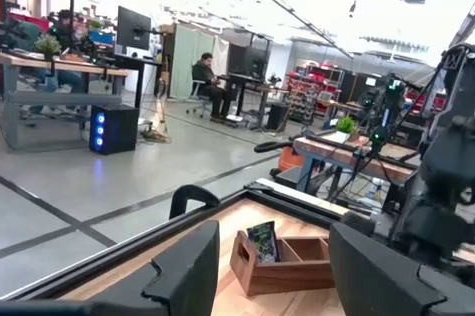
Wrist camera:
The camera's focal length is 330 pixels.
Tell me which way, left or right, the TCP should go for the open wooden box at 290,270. right
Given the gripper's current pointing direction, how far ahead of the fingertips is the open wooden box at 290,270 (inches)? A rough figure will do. 12
